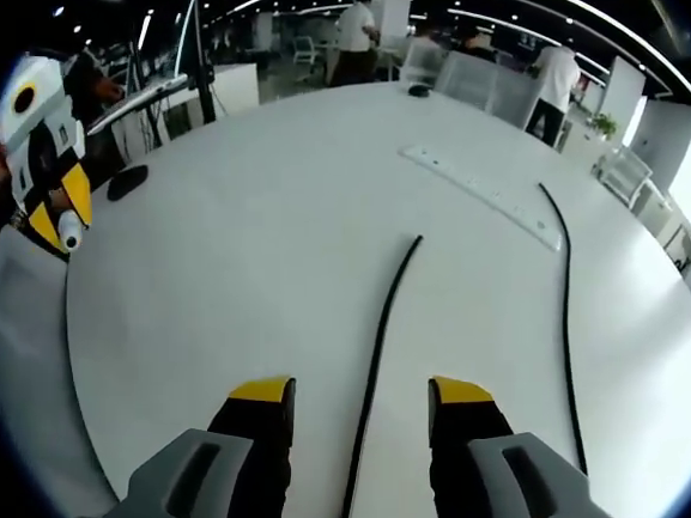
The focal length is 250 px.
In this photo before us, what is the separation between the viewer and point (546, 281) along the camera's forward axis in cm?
23.8

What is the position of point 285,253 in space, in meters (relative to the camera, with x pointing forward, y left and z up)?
(0.253, 0.061, 0.006)

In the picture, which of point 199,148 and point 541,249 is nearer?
point 541,249

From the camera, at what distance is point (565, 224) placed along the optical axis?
12.54 inches

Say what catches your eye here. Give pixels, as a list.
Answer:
- cable (388, 308)

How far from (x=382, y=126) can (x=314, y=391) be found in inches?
19.91

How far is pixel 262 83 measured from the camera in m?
3.567

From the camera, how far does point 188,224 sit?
27.7 centimetres

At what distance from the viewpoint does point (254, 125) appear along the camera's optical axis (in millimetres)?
482

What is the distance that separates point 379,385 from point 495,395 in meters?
0.101

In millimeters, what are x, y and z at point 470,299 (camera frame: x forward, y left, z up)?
(223, -120, -40)

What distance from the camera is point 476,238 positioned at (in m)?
0.278

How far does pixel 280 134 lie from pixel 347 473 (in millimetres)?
516

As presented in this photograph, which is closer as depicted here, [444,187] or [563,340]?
[563,340]

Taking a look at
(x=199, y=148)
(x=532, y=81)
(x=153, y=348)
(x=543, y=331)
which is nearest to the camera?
(x=153, y=348)

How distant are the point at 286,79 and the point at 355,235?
492.8 cm

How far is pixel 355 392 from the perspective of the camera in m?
0.169

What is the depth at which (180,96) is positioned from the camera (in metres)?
1.160
